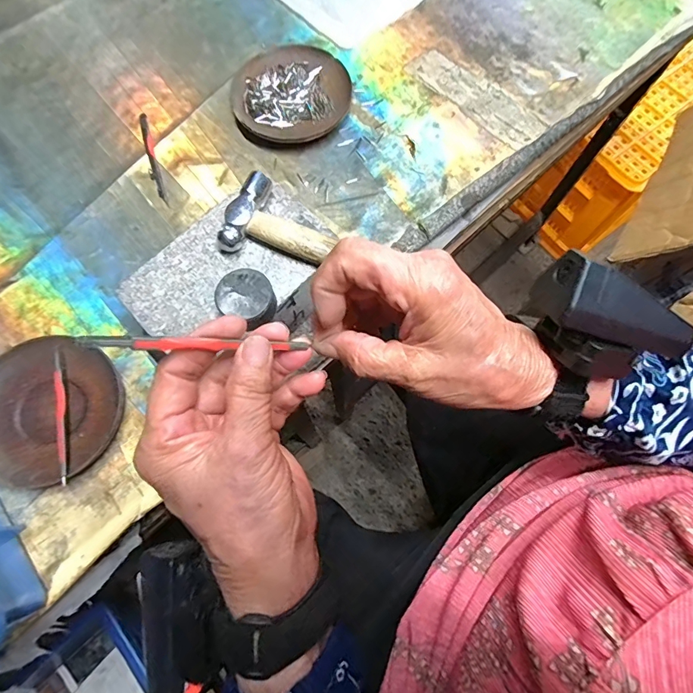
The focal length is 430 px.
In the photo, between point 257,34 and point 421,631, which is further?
point 257,34

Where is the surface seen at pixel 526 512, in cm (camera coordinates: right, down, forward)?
(11.3, 10.4, 26.9)

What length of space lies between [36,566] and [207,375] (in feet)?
0.731

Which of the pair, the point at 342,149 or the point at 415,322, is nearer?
the point at 415,322

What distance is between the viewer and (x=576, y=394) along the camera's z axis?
0.208m

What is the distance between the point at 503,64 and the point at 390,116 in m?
0.137

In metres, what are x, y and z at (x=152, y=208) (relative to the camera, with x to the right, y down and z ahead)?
(-0.179, -0.128, 0.394)

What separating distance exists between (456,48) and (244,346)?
1.421 ft

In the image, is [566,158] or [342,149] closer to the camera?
[342,149]

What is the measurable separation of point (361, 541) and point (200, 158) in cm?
38.6

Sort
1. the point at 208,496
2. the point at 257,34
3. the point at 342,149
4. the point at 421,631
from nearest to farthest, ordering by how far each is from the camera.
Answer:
the point at 208,496 → the point at 421,631 → the point at 342,149 → the point at 257,34

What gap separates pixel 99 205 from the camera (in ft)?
1.293

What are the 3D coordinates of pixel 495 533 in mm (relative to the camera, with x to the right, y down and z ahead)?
(94, 118, 269)

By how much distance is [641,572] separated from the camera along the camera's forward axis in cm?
17.9

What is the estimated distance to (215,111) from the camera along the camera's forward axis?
414 mm

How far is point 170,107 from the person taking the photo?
1.380 ft

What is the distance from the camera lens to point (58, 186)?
1.312 ft

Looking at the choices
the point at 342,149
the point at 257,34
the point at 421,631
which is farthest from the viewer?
the point at 257,34

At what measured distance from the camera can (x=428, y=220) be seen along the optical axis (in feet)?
1.247

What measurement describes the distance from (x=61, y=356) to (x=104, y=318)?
43 millimetres

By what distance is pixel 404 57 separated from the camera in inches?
17.47

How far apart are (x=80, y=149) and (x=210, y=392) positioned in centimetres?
34.8

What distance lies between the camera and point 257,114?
414 mm
